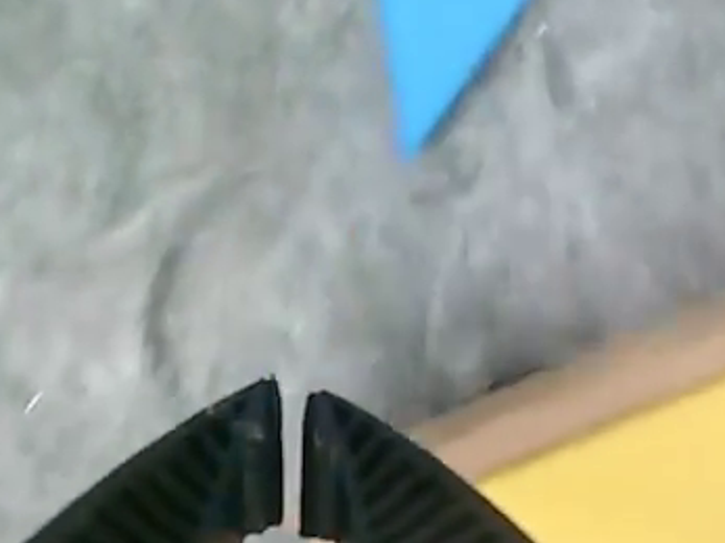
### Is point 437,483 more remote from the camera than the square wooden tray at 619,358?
Nope.

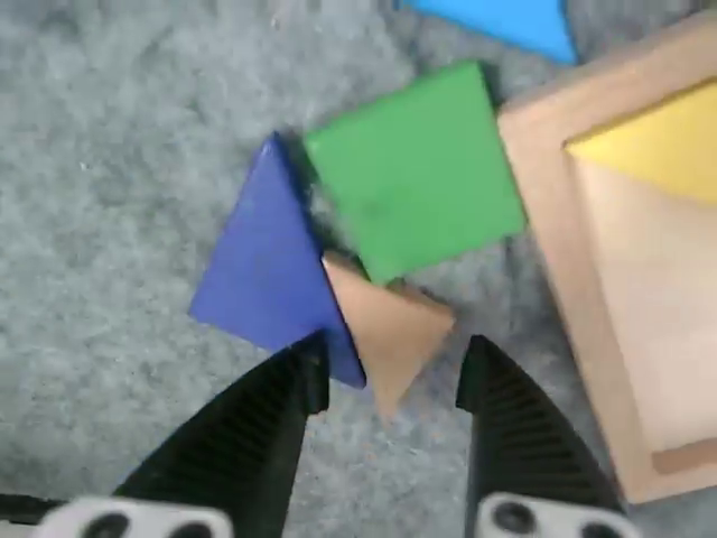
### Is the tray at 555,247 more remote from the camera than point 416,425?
Nope.

